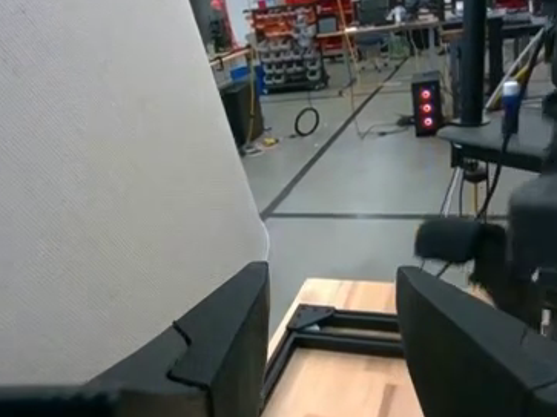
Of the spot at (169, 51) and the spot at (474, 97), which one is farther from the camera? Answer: the spot at (474, 97)
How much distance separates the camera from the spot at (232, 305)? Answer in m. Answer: 0.084 m
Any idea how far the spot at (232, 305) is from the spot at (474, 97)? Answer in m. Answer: 1.127 m
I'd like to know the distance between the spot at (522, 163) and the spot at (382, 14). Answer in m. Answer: 4.842 m
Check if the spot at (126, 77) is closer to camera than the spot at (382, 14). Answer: yes
